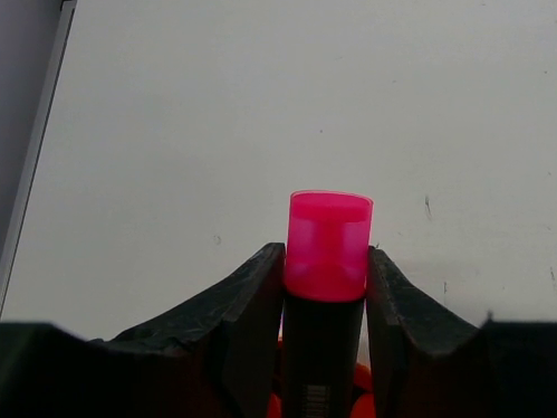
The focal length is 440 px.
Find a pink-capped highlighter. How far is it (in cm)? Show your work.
Location: (329, 221)
Endpoints: (283, 322), (358, 328)
Size in pixels = sqrt((358 - 283)^2 + (328 - 322)^2) = 75 px
Actual size: about 2.4 cm
Distance = focal length * actual size / size in pixels = 440 * 2.4 / 75 = 14.1 cm
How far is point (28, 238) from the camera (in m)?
0.319
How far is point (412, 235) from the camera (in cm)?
28.1
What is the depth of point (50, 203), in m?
0.326
